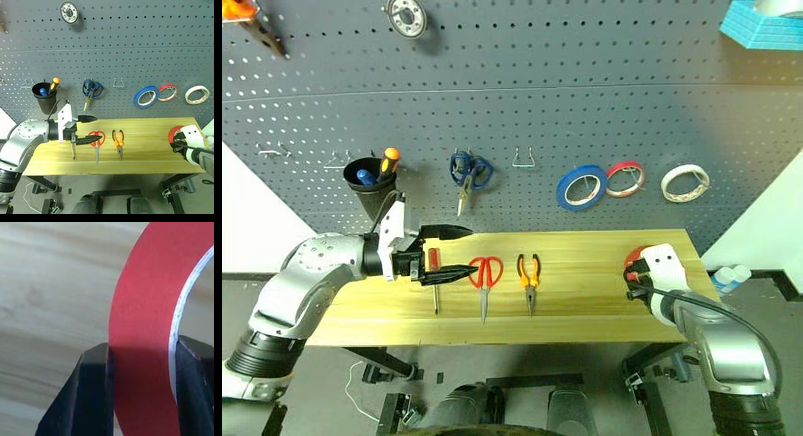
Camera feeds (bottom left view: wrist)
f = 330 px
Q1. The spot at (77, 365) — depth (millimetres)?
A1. 79 mm

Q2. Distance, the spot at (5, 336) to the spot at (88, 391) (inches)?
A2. 6.5 in

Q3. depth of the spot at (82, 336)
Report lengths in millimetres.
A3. 221 mm

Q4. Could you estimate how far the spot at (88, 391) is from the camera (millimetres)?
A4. 69 mm

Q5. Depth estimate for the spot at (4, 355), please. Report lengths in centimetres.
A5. 21.8 cm

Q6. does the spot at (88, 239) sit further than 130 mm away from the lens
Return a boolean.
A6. true

